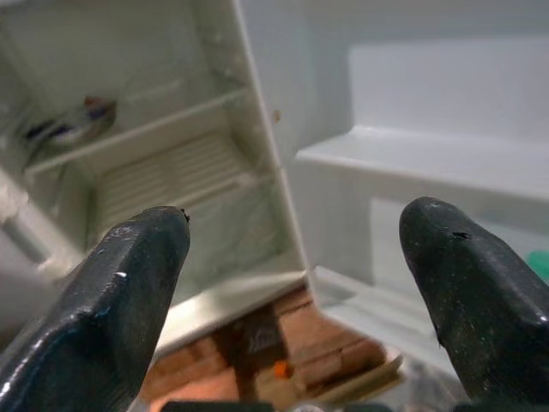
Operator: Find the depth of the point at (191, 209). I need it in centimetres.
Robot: 70.0 centimetres
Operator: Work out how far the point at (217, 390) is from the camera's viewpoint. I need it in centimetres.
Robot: 80.4 centimetres
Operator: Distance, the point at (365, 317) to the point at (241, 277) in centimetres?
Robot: 33.0 centimetres
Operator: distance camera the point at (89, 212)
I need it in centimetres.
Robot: 74.5 centimetres
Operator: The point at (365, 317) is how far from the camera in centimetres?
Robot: 57.5 centimetres
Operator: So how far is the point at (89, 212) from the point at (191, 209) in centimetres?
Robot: 23.3 centimetres
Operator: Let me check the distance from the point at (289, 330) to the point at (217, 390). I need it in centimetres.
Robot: 23.3 centimetres
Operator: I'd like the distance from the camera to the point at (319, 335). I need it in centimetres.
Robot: 73.1 centimetres
